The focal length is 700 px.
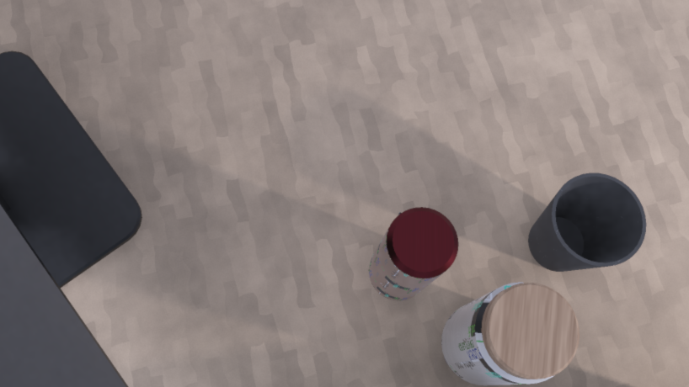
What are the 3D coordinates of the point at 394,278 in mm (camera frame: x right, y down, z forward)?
(38, 66, 536)

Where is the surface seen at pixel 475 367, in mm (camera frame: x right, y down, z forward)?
(99, 131, 528)

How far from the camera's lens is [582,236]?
25.60 inches

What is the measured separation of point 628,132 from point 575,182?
153mm

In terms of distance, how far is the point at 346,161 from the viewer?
659 mm

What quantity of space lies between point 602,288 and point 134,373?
1.389 ft

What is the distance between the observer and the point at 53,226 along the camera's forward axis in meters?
0.61

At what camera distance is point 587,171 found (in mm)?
673

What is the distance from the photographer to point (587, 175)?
0.57 m

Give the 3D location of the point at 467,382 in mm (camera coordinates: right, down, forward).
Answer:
(107, 165, 611)

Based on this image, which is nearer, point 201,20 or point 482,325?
point 482,325

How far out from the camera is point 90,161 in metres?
0.63

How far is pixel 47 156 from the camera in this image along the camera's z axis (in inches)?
24.82

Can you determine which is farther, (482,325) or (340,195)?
(340,195)

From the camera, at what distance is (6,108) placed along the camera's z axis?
2.099ft

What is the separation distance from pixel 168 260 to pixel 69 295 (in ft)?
0.29

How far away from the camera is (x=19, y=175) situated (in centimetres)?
62.4

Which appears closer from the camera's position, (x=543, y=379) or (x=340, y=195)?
(x=543, y=379)

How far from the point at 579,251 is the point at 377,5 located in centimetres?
31.0

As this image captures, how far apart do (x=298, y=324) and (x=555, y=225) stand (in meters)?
0.23

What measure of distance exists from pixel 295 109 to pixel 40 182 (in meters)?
0.24
